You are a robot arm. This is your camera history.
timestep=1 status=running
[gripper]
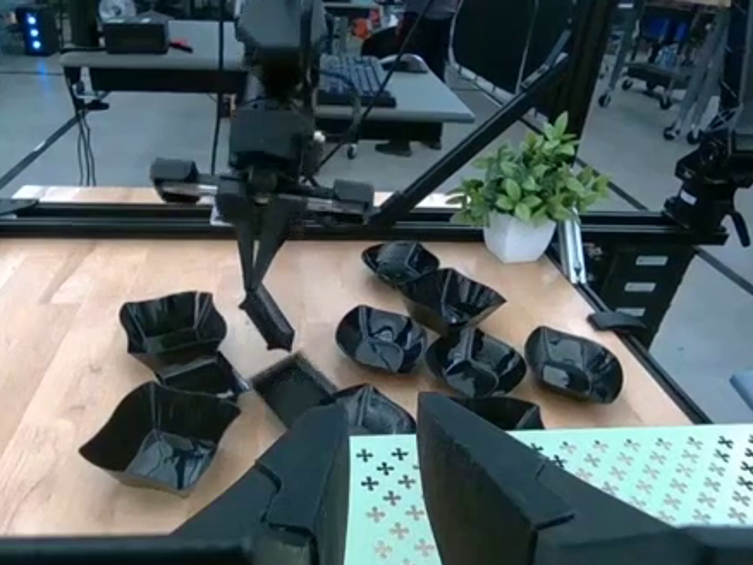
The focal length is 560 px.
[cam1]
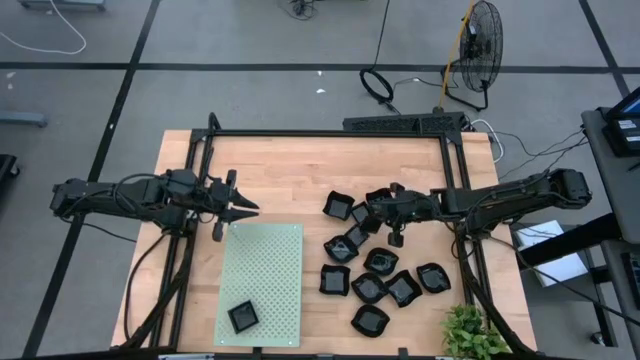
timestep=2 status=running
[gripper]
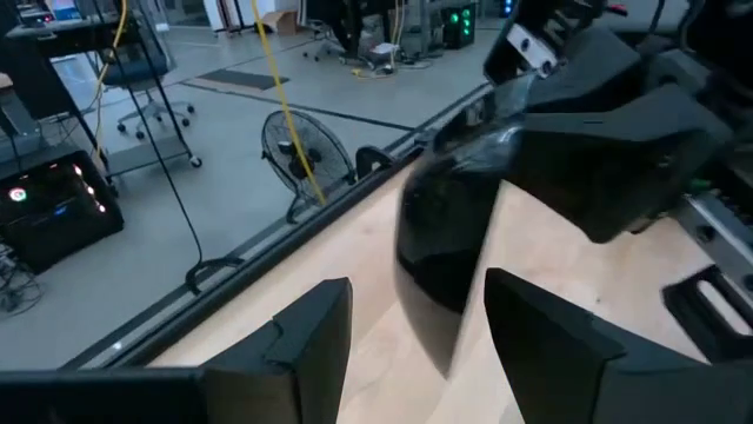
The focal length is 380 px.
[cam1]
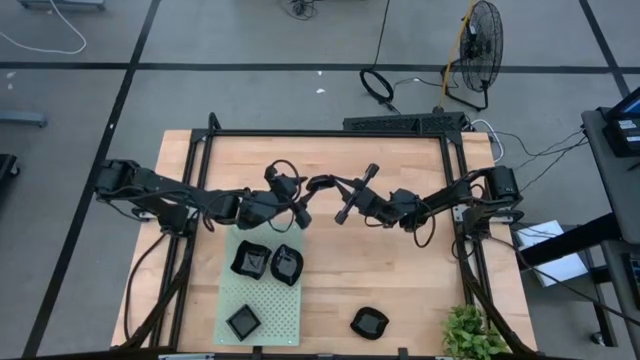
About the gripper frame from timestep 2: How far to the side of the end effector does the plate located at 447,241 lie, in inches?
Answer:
Maybe 0.4 inches right.
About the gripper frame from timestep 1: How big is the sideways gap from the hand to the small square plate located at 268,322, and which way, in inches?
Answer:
About 2.2 inches left.
